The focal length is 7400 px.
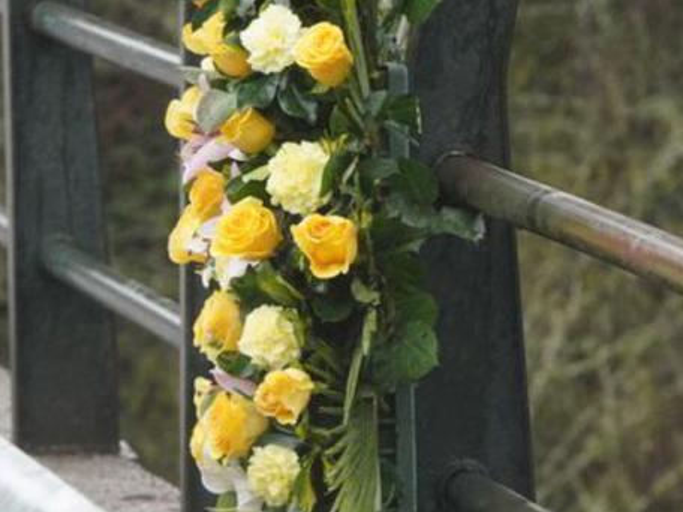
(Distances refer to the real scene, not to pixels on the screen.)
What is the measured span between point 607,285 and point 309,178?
94.5 ft

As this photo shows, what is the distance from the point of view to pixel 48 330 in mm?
11708

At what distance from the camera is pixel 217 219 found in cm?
821

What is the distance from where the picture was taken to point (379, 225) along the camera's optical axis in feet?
26.5

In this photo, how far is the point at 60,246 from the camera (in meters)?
11.6

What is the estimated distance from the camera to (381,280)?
8.11 metres

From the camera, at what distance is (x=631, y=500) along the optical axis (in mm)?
36525

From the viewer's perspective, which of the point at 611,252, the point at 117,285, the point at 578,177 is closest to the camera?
the point at 611,252

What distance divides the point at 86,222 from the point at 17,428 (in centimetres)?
35

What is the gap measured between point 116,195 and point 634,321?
2.74m

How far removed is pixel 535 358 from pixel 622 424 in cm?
71

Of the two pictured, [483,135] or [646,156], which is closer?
[483,135]

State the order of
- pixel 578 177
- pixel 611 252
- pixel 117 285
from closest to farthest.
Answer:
pixel 611 252 < pixel 117 285 < pixel 578 177

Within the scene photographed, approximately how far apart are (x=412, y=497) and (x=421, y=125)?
16.6 inches

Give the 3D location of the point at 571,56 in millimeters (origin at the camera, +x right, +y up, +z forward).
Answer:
(1191, 1036, 38331)

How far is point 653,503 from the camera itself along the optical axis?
1466 inches

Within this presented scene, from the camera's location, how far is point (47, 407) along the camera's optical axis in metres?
11.7

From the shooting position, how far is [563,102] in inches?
1467

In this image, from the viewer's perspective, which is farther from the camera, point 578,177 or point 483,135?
point 578,177

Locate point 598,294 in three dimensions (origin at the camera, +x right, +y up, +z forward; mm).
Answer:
(1268, -189, 36528)

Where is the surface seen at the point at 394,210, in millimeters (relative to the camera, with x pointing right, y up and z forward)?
(58, 50, 8079)

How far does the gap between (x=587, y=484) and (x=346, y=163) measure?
2894 centimetres
